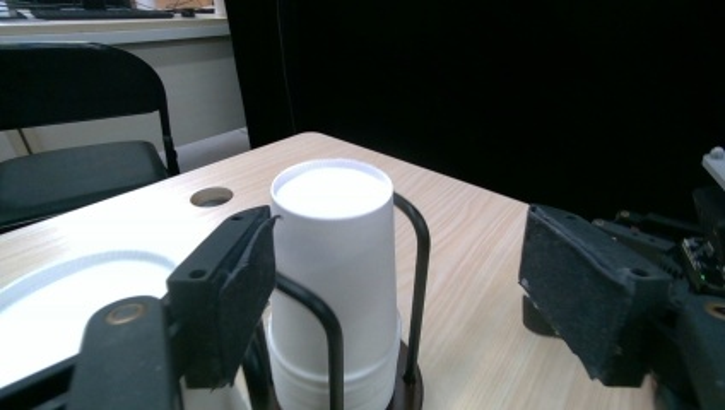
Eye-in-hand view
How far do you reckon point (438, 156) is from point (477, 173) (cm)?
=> 13.9
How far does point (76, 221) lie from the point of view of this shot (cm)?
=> 39.7
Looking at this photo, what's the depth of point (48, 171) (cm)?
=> 96.4
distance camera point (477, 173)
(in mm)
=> 1118
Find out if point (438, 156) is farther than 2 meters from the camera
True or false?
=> False.
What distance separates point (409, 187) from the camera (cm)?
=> 49.2
